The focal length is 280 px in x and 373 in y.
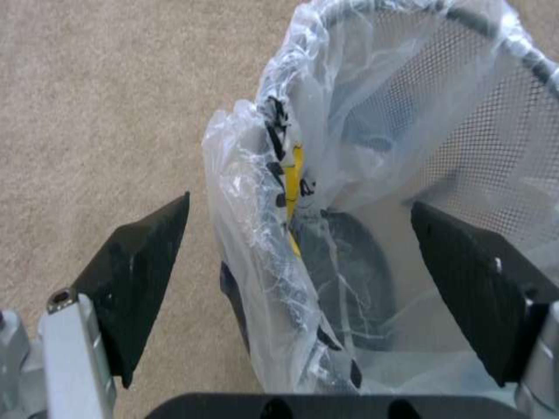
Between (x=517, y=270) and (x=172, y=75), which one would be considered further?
(x=172, y=75)

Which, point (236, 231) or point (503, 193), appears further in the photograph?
point (503, 193)

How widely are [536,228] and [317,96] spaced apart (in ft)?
0.59

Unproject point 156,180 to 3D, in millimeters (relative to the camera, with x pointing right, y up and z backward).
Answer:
(-178, 33, -402)

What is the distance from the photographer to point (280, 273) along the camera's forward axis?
0.12m

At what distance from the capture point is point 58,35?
44.7 cm

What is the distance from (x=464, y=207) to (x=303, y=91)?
19.3 centimetres

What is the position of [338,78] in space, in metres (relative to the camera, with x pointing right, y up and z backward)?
(0.041, 0.073, -0.208)

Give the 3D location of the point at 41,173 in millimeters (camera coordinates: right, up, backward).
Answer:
(-328, 39, -380)

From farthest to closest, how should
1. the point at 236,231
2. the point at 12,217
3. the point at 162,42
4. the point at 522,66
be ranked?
1. the point at 162,42
2. the point at 12,217
3. the point at 522,66
4. the point at 236,231

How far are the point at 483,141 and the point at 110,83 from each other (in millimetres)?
489

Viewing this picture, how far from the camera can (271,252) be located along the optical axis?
124mm

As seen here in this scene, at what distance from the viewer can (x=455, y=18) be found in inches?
7.84

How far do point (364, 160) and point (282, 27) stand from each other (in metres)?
0.31

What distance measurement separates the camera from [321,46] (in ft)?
0.57

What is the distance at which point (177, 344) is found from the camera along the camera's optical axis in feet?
1.14

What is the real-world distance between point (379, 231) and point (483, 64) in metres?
0.19

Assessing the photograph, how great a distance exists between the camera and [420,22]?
0.661 feet

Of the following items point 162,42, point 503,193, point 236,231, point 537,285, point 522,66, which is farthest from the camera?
point 162,42

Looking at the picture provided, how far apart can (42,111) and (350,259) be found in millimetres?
472

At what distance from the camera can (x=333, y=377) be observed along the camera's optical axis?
114 mm

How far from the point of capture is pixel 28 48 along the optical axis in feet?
1.42

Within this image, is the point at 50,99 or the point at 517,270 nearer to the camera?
the point at 517,270
